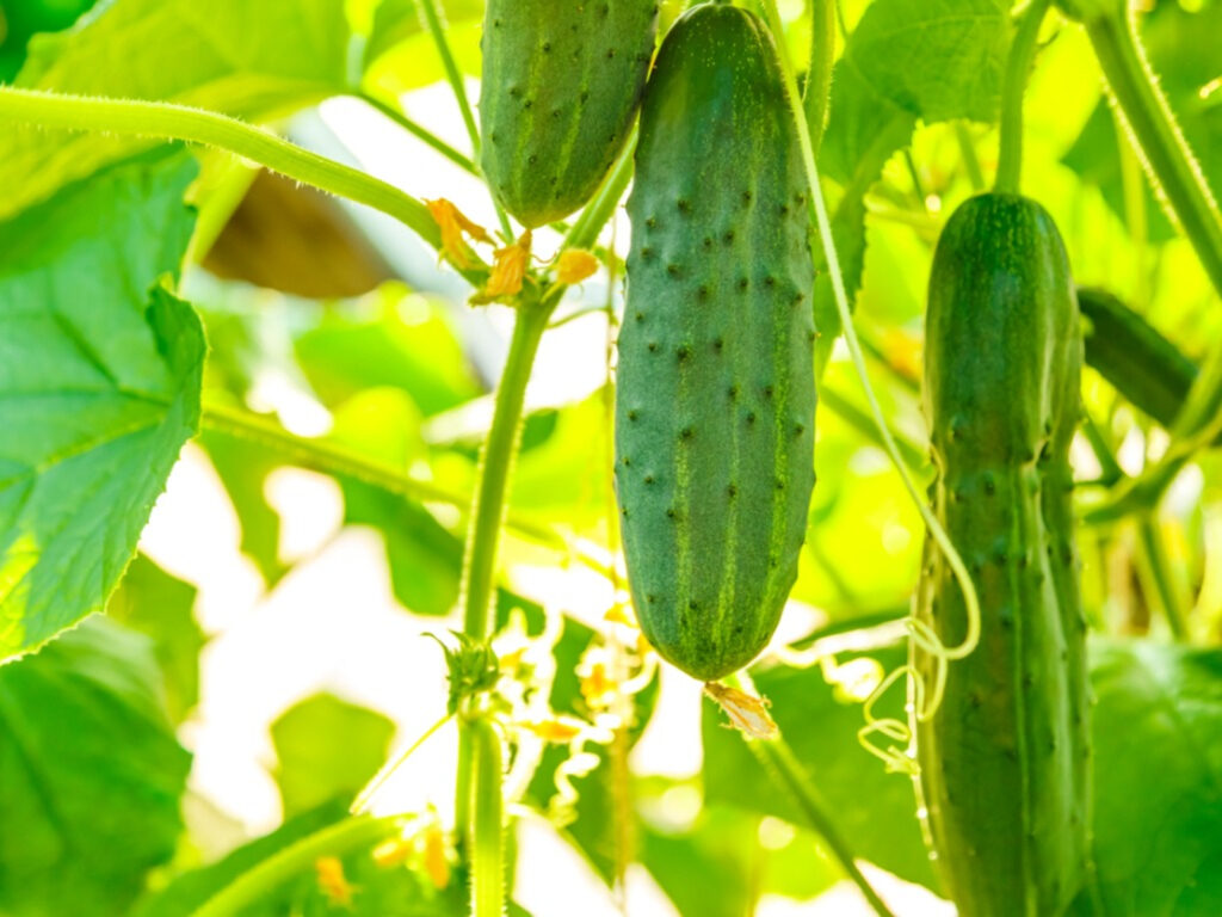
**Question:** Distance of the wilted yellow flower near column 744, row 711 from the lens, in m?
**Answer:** 0.364 meters

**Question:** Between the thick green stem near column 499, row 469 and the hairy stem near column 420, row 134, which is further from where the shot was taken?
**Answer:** the hairy stem

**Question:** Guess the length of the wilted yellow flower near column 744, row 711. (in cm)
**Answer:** 1.4 centimeters

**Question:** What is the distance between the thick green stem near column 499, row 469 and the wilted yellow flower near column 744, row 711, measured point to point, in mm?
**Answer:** 80 millimeters

